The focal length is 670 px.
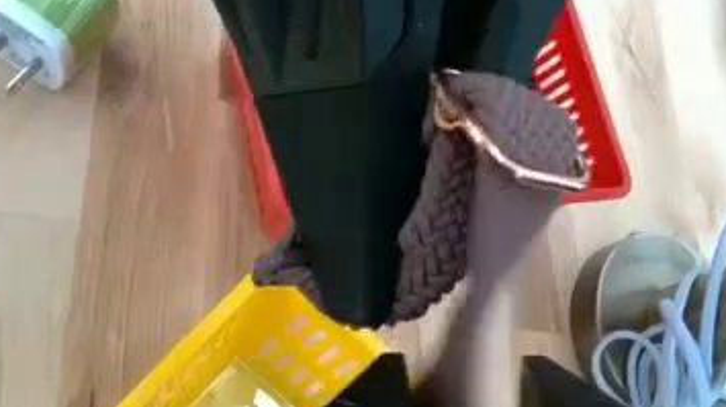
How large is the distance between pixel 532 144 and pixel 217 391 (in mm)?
172

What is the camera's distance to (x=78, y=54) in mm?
241

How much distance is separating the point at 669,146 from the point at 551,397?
1.101 ft

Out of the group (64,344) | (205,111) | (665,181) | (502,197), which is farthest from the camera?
(665,181)

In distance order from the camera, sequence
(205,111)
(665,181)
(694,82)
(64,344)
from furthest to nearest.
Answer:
(694,82) → (665,181) → (205,111) → (64,344)

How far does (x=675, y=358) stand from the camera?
10.01 inches

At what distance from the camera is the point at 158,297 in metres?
0.236

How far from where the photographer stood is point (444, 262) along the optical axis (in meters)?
0.093

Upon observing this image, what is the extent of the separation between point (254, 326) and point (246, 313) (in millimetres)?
15

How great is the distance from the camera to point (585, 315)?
295 mm

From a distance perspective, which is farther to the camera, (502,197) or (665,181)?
(665,181)

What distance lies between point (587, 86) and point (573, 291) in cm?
9.5

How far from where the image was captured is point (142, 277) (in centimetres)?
23.6

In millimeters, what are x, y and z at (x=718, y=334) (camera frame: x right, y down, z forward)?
(148, 54, 263)

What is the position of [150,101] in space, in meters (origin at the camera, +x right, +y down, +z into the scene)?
(-0.081, -0.038, 0.263)

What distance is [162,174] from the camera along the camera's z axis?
25.4 cm

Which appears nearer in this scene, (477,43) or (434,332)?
(477,43)

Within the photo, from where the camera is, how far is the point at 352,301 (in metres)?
0.099

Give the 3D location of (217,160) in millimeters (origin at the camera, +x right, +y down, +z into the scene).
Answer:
(-56, -16, 265)

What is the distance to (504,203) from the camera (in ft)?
0.288

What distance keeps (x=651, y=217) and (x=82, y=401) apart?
0.286m

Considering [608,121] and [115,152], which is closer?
[115,152]

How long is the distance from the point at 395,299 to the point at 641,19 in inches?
14.79
